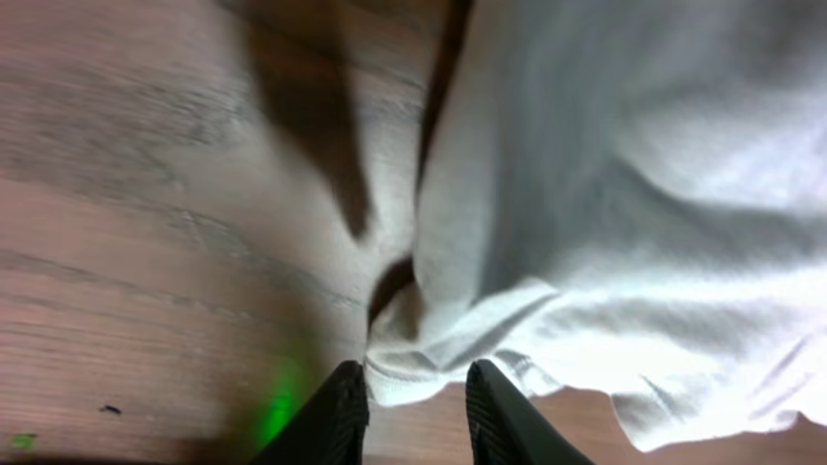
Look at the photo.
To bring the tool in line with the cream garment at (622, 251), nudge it right.
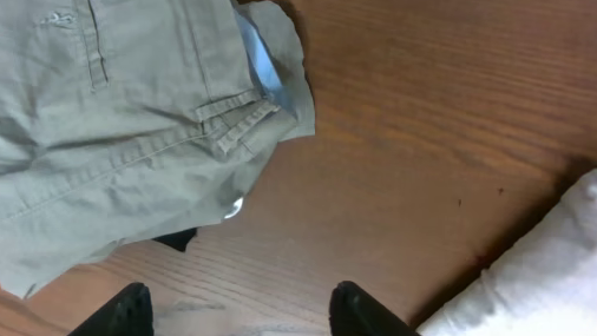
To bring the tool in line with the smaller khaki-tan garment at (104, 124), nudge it left.
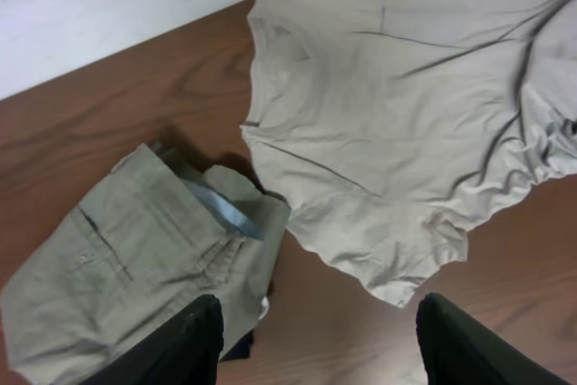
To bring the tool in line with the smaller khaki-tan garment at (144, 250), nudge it left.
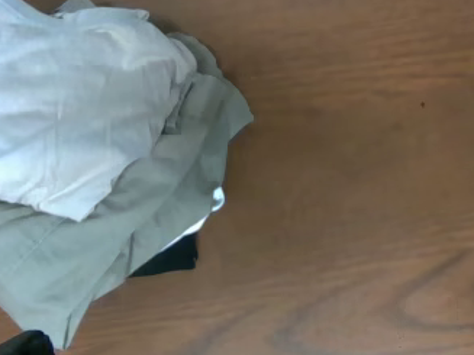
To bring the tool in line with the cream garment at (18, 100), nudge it left.
